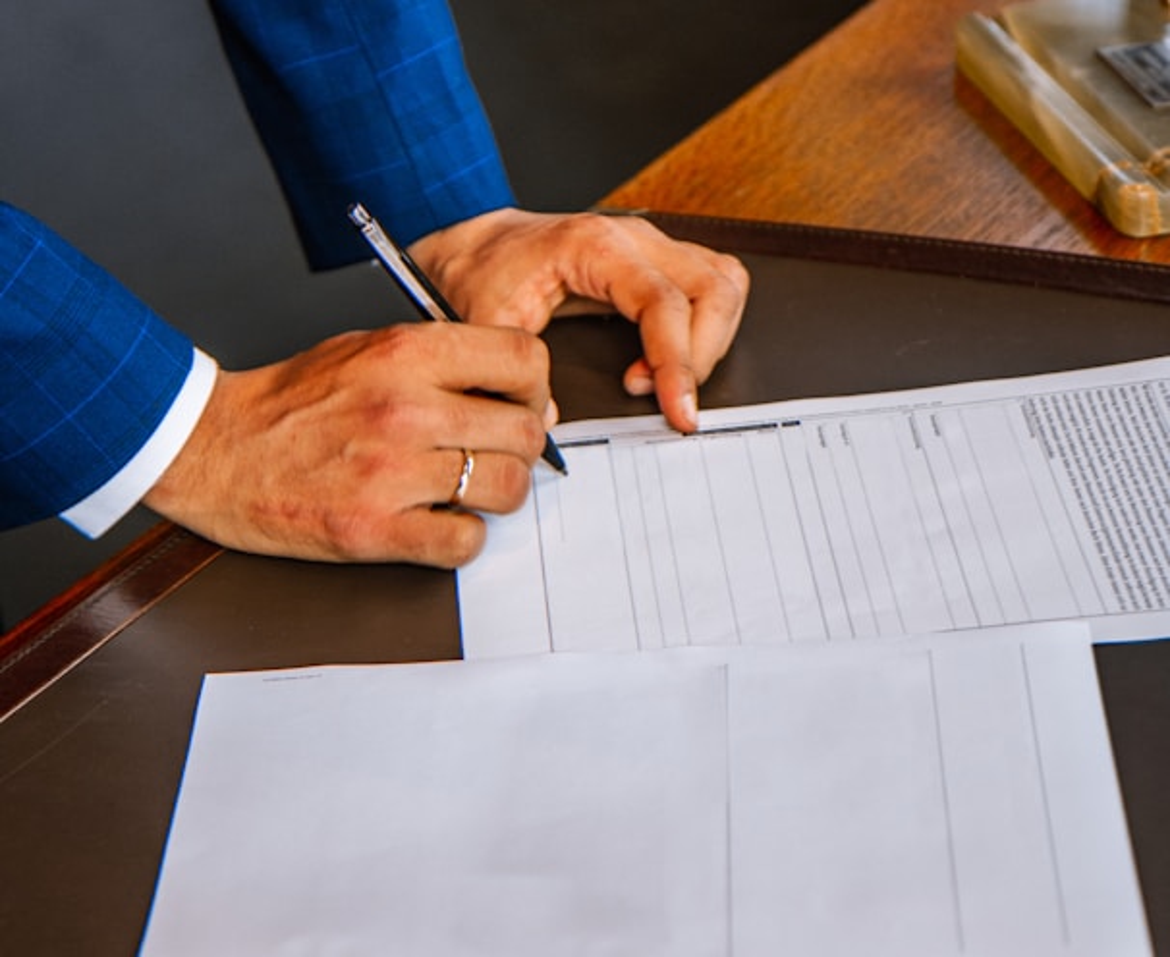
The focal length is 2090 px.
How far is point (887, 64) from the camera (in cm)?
91.8
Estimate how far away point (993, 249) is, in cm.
79.2
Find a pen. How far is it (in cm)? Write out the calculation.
Location: (423, 292)
Opposite edges: (352, 207), (568, 473)
Span in pixels = sqrt((568 - 352)**2 + (473 - 207)**2) = 343 px
Actual span ~ 12.2 cm
Distance from the camera = focal length * actual span / span in pixels = 2090 * 12.2 / 343 = 74.3 cm
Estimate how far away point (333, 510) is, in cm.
71.1
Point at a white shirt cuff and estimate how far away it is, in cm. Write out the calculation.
Location: (147, 456)
Opposite edges: (85, 533), (217, 365)
Span in pixels = sqrt((217 - 85)**2 + (533 - 365)**2) = 214 px
Actual span ~ 7.7 cm
Distance from the camera = focal length * actual span / span in pixels = 2090 * 7.7 / 214 = 75.2 cm
